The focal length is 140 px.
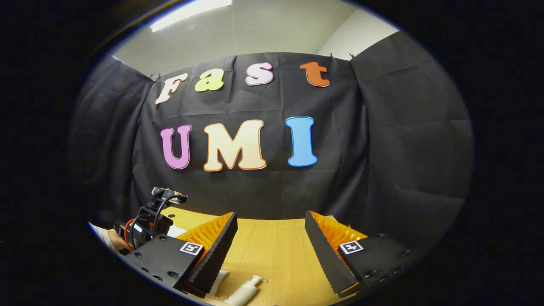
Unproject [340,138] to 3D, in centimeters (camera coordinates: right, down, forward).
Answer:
(40.4, -12.4, 72.8)

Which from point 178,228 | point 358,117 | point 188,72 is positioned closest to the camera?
point 178,228

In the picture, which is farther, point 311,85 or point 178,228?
point 311,85

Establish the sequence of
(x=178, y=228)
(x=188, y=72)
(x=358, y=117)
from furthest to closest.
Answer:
(x=188, y=72) > (x=358, y=117) > (x=178, y=228)

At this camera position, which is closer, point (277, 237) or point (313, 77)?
point (277, 237)

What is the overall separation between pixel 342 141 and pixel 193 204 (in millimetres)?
1068

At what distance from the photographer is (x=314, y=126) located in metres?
0.76

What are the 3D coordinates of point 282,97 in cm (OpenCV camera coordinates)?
(6.6, -43.3, 79.7)

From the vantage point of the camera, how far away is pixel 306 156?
0.76 metres

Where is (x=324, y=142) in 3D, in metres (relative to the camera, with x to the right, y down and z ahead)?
(0.307, -0.097, 0.748)

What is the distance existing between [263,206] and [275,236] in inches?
9.58

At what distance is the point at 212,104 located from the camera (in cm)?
80.9

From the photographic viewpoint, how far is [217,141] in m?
0.78

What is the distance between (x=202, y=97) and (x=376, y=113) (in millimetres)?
1183

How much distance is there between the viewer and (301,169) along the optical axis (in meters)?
0.76

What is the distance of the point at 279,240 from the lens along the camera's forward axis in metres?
0.51

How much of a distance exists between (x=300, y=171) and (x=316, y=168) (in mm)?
97

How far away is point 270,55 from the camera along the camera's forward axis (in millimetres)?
836

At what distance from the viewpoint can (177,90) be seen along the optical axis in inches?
31.98

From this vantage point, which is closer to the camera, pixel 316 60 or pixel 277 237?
pixel 277 237

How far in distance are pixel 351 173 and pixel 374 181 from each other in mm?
173

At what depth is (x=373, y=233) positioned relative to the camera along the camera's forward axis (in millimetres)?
557

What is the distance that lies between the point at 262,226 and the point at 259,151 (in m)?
0.48
